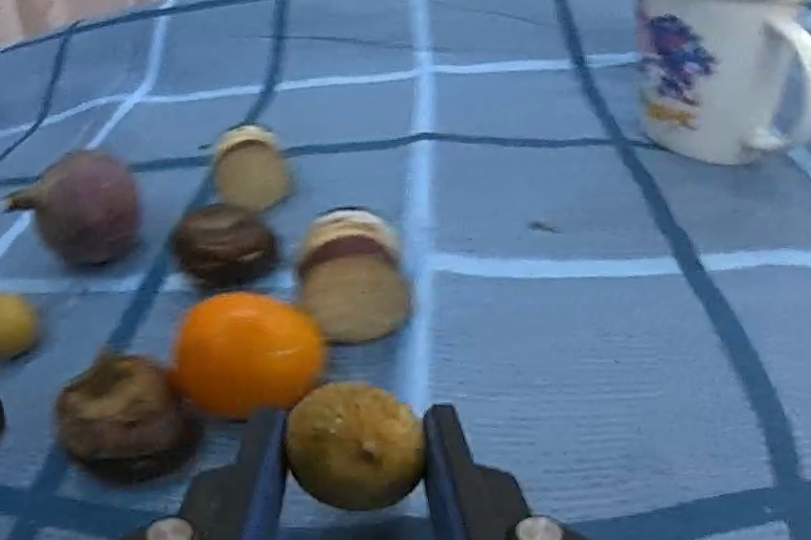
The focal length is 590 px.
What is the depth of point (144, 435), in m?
0.14
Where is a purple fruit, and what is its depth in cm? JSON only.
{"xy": [81, 202], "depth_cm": 21.2}
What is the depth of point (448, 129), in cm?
29.2
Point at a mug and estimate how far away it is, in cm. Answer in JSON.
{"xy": [720, 37], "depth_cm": 20.8}
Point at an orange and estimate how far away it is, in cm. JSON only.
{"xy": [247, 348], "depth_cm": 15.0}
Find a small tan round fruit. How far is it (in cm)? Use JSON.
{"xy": [353, 443], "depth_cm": 10.4}
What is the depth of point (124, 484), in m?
0.15
